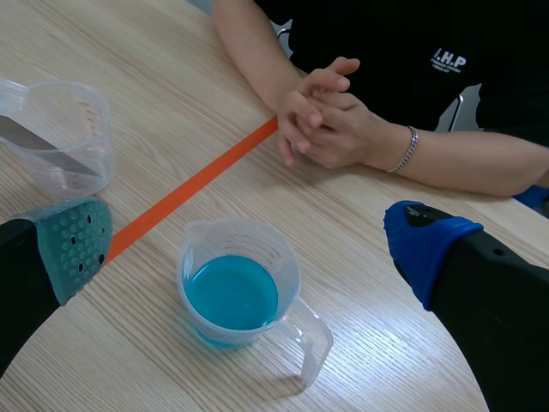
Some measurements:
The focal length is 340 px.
1. The spot at pixel column 81, row 218: less than 3.9 cm from camera? Answer in JSON.
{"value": false}
2. What depth does the camera see the spot at pixel column 33, row 362 at? Measure in centimeters. Answer in JSON.
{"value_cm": 26.1}
3. Report the depth value at the spot at pixel column 93, row 374. Measure in centimeters. Answer in JSON.
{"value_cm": 26.5}
4. Find the depth of the spot at pixel column 192, row 350. Measure in centimeters. Answer in JSON.
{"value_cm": 29.0}
5. Give me the depth of the spot at pixel column 353, row 227. Measure in centimeters. Answer in JSON.
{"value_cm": 40.5}
6. Looking at this photo, is the spot at pixel column 291, row 178 farther from the camera than the spot at pixel column 144, row 193? Answer in JSON.
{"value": true}
